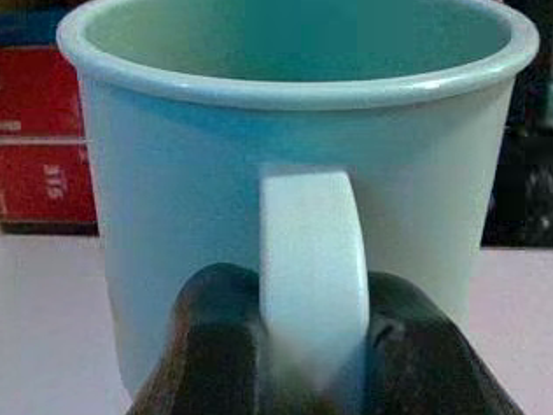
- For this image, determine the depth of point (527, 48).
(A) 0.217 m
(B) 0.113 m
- (B) 0.113 m
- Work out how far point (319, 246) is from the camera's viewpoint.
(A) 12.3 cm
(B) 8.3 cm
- (B) 8.3 cm
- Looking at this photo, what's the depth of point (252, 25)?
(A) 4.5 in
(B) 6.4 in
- (B) 6.4 in
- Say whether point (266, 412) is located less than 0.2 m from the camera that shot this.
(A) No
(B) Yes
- (B) Yes
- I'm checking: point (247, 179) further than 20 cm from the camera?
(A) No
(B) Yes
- (A) No
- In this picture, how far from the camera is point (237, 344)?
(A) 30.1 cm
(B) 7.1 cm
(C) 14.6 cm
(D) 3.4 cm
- (B) 7.1 cm
